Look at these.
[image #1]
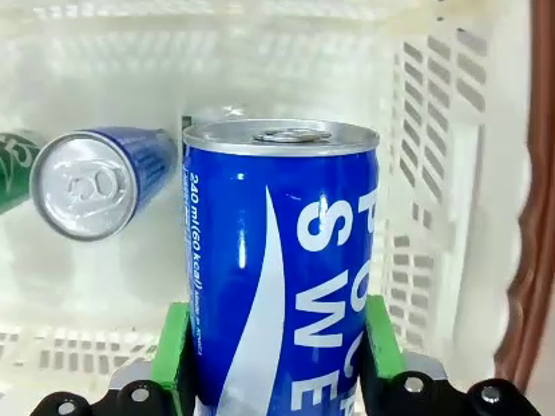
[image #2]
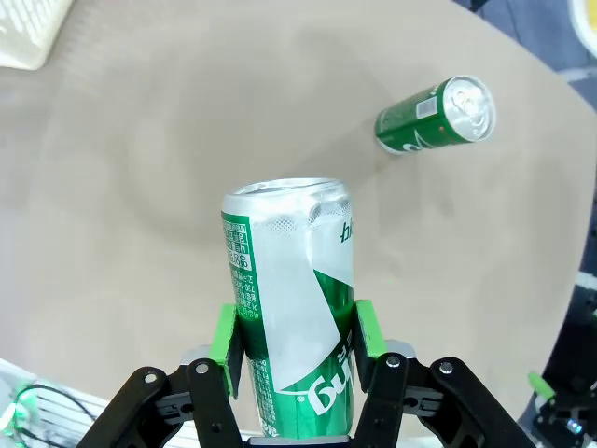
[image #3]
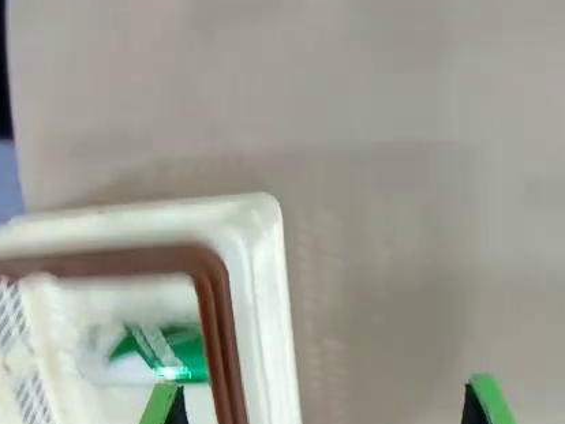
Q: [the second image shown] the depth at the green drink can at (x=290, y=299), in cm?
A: 11.8 cm
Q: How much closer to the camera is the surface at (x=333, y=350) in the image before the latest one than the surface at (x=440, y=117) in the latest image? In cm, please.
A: 24.2 cm
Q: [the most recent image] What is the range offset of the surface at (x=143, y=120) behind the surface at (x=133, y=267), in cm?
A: 19.9 cm
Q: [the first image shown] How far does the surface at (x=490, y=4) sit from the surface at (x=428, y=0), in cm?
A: 7.0 cm
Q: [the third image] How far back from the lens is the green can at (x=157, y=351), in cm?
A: 37.0 cm
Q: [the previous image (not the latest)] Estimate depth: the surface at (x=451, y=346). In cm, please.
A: 39.3 cm
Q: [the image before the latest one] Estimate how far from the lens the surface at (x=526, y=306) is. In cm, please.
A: 41.0 cm
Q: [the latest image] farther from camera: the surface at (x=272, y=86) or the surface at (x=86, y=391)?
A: the surface at (x=86, y=391)
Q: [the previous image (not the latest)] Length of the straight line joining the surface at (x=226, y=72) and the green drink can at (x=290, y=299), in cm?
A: 26.9 cm
